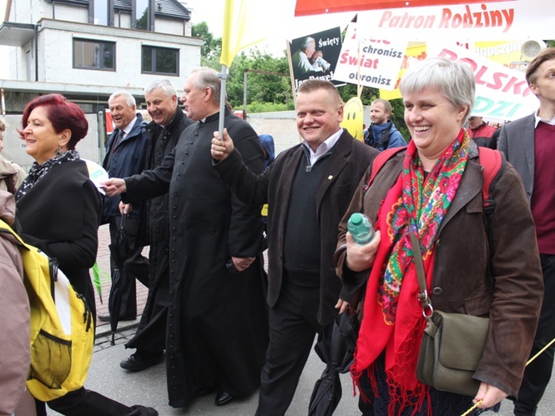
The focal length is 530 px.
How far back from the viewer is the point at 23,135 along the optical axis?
113 inches

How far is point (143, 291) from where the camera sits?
606 cm

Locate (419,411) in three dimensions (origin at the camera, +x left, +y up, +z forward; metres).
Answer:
(-0.53, -0.76, 1.98)

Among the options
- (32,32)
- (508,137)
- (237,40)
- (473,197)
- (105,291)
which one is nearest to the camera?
(473,197)

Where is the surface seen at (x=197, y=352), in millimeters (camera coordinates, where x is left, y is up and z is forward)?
(540, -973, 3559)

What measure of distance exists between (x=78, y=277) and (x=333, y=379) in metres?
1.48

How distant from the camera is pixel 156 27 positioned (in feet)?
107

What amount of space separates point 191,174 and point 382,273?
1.81 m

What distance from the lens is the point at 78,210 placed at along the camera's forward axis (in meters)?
2.77

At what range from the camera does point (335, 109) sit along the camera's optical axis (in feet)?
9.57

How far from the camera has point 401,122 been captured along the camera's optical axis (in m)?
18.0

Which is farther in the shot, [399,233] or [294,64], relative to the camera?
[294,64]

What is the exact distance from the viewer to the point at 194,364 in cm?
357

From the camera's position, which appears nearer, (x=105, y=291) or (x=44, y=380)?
(x=44, y=380)

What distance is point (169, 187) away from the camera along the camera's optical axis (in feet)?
12.7

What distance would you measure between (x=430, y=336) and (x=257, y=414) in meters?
1.48

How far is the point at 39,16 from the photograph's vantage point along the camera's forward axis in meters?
28.6

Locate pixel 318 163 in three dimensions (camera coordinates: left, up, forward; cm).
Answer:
(-22, 24, 290)

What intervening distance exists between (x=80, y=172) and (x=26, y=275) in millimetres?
1064

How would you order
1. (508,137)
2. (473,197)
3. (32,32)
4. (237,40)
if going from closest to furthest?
(473,197) → (237,40) → (508,137) → (32,32)

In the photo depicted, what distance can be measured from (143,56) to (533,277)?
31041 mm

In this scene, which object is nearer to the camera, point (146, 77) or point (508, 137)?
point (508, 137)

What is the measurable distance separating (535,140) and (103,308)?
4164mm
